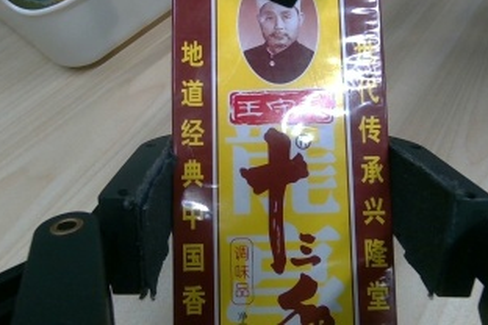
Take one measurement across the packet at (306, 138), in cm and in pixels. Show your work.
Actual size ~ 5.2 cm
Endpoints: (174, 139), (387, 138)
Apparent size = sqrt((387 - 174)**2 + (139 - 138)**2) = 213 px
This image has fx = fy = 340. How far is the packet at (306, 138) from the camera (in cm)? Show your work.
Depth = focal length * actual size / apparent size = 340 * 5.2 / 213 = 8.3 cm
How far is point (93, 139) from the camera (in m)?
0.192
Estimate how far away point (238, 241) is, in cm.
7.7
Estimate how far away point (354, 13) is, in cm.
8.7
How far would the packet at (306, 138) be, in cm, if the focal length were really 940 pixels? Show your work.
Depth = focal length * actual size / apparent size = 940 * 5.2 / 213 = 22.9 cm
